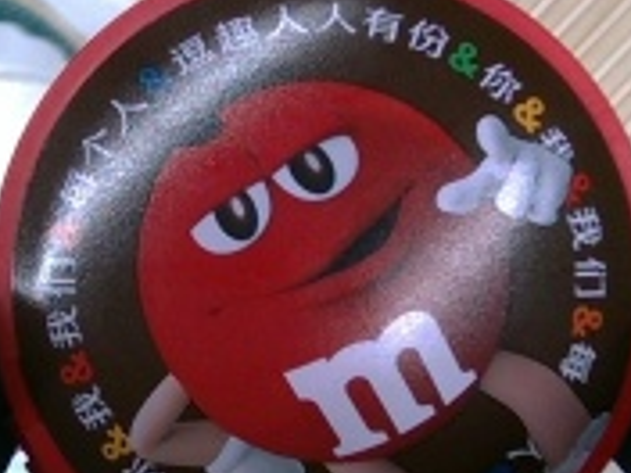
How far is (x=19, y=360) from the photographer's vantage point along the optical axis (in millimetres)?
74

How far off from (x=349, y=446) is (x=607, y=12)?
0.249m

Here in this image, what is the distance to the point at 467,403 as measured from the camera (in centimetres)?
7.6

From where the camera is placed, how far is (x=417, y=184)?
0.244 feet

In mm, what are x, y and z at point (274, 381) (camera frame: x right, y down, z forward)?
(-4, 14, 74)

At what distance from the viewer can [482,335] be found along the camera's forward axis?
0.249ft

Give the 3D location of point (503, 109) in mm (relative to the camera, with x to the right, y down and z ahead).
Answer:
(17, -12, 75)

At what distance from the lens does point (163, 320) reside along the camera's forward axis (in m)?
0.074

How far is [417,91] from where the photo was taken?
0.074 meters

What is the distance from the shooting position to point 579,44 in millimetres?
281

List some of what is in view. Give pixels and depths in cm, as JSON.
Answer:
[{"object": "red candy tin", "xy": [324, 270], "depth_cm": 7.4}]

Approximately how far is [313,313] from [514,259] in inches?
0.78

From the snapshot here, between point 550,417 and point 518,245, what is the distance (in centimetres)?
1.7

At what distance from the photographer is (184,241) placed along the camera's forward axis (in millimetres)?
73

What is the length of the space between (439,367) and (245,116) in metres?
0.030
